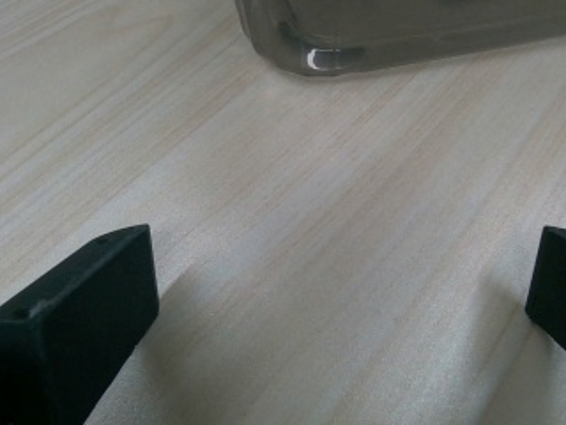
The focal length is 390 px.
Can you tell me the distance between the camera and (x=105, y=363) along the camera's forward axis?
0.227 ft

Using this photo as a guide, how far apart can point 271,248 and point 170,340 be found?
3.4cm

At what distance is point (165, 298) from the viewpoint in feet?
0.330

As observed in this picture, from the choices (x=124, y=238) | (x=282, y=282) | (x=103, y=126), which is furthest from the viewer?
(x=103, y=126)

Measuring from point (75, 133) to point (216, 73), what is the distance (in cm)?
5.0

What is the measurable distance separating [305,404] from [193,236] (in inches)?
2.04

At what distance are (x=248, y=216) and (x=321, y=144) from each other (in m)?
0.033

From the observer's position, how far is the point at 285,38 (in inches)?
5.48

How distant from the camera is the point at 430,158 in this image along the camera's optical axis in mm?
115

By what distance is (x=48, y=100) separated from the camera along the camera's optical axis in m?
0.133

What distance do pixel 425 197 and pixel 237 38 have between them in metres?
0.090

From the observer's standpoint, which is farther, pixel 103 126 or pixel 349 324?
pixel 103 126

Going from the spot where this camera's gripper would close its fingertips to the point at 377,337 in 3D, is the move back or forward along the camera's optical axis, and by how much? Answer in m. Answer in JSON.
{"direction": "back", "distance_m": 0.019}

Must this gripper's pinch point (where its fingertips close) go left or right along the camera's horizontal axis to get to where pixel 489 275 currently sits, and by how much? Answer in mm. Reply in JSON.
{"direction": "right", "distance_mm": 38}

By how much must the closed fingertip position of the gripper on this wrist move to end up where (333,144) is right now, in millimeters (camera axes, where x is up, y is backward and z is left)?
(29, -7, 1)

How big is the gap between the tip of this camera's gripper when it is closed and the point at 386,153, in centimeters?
3.0

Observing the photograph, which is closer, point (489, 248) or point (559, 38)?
point (489, 248)

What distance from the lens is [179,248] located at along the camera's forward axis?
10.6cm

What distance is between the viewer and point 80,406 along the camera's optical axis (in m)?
0.063

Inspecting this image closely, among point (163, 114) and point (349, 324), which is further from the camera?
point (163, 114)

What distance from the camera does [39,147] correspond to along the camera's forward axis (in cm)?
12.4

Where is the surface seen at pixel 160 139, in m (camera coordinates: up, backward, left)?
(0.023, -0.123, 0.038)

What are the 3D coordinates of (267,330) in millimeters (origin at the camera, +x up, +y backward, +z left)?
(-29, -96, 4)

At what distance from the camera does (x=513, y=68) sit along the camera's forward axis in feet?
0.429

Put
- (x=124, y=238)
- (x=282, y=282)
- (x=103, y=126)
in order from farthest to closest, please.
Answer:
(x=103, y=126)
(x=282, y=282)
(x=124, y=238)

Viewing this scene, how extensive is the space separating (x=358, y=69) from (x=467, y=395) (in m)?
0.105

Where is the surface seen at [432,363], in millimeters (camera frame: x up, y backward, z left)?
(-36, -90, -36)
